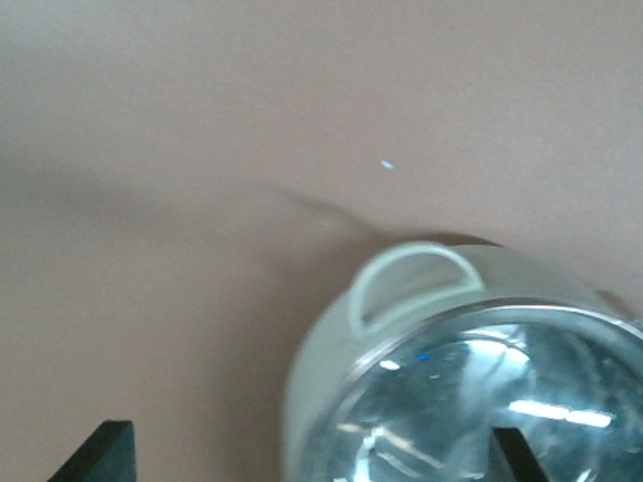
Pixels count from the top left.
Report the depth value at point (x=284, y=186).

418 millimetres

Find the depth of the round shiny steel pot at pixel (x=447, y=388).

416 millimetres

What is the depth value of point (x=42, y=135)?

408 millimetres

